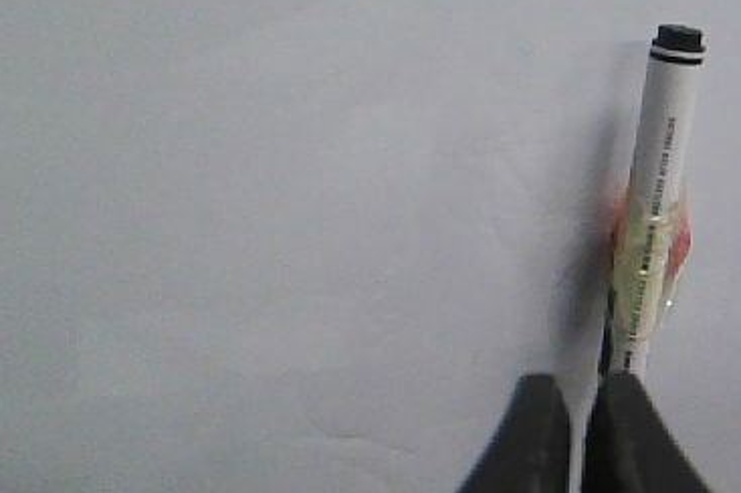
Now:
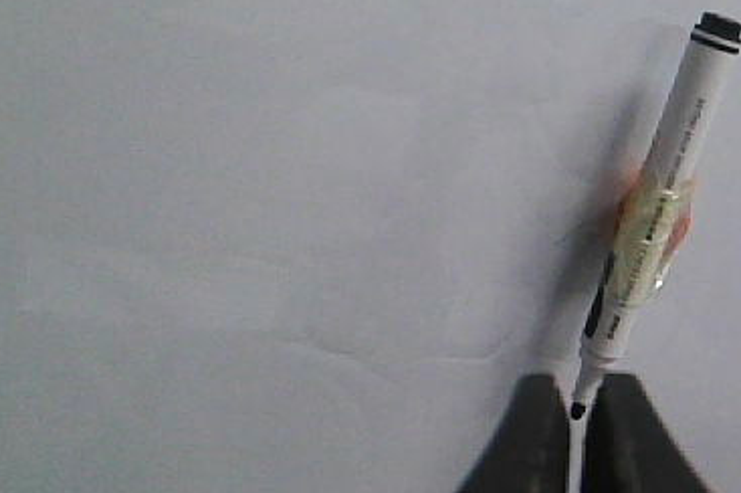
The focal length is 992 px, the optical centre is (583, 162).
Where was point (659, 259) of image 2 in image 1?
[661, 285]
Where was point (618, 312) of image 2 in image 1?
[629, 346]
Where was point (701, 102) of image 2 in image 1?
[672, 120]
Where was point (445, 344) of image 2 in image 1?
[459, 409]
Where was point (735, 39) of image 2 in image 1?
[697, 49]
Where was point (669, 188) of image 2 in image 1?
[656, 214]
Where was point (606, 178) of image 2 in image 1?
[591, 214]
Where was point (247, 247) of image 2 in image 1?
[233, 360]
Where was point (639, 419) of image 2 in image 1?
on the gripper
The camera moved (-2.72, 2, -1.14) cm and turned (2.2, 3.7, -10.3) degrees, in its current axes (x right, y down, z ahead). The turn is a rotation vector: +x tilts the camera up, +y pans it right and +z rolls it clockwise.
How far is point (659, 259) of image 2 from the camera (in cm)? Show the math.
Match in image 1: (661, 285)
Lens distortion: small
Corrected for the turn = (661, 285) rotated by (-2.2, -3.7, 10.3) degrees = (571, 330)
Parallax in x = 571 − 659 = -88 px
Pixels from centre = 571 − 583 = -12 px
Depth = (focal length × move right − pixels from centre × move ahead) / parallax = (992 × (-2.72) − (-12) × (-1.14)) / (-88) = (-2698.24 − 13.68) / (-88) = -2711.92 / (-88) = 30.8 cm
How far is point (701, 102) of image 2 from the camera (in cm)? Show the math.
Match in image 1: (672, 120)
Lens distortion: small
Corrected for the turn = (672, 120) rotated by (-2.2, -3.7, 10.3) degrees = (611, 169)
Parallax in x = 611 − 701 = -90 px
Pixels from centre = 611 − 583 = 28 px
Depth = (focal length × move right − pixels from centre × move ahead) / parallax = (992 × (-2.72) − 28 × (-1.14)) / (-90) = (-2698.24 − (-31.92)) / (-90) = -2666.32 / (-90) = 29.6 cm
